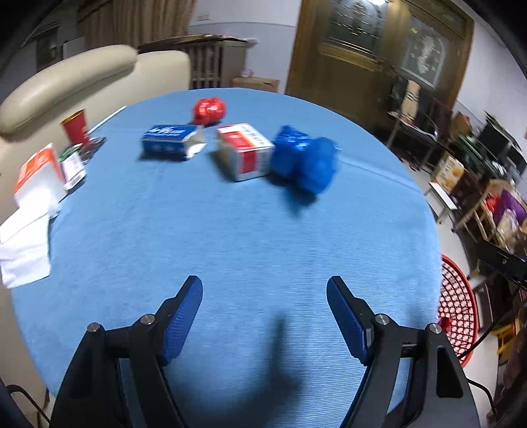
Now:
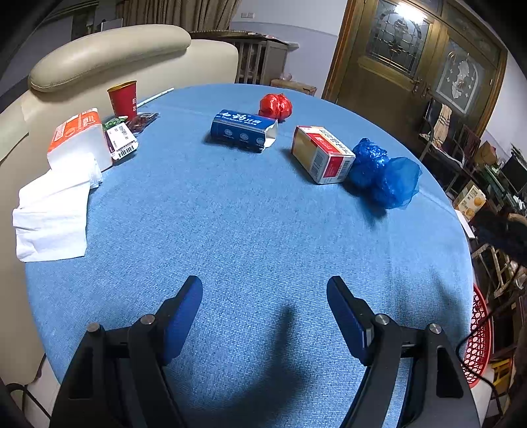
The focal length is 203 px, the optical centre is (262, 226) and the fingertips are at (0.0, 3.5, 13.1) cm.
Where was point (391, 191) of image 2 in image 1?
[311, 176]
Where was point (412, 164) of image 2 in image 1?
[328, 143]
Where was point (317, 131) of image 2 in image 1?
[237, 129]
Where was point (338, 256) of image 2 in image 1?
[246, 251]
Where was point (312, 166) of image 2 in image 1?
[231, 164]
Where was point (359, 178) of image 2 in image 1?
[280, 168]
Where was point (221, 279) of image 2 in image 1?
[150, 284]
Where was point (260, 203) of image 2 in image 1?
[177, 209]
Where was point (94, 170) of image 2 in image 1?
[51, 203]
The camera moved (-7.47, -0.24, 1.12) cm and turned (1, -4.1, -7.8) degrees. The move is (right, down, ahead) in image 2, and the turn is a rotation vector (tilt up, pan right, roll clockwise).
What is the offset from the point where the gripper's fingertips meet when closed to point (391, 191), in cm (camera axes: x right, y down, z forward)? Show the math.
In image 1: (311, 176)
Lens distortion: too large to triangulate
Estimated depth ≈ 20.1 cm
Right of the camera ≈ 15.1 cm
Down from the camera ≈ -4.0 cm
From the fingertips = (right, down, depth) − fingertips = (15.1, -4.0, 20.1) − (0.0, 3.5, 13.1) = (15.1, -7.5, 7.0) cm
Between the fingers? no
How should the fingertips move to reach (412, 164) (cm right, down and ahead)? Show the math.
In image 1: (328, 143)
Lens distortion: too large to triangulate
Estimated depth ≈ 17.0 cm
Right of the camera ≈ 16.5 cm
Down from the camera ≈ -6.8 cm
From the fingertips = (right, down, depth) − fingertips = (16.5, -6.8, 17.0) − (0.0, 3.5, 13.1) = (16.5, -10.3, 3.9) cm
Between the fingers? no
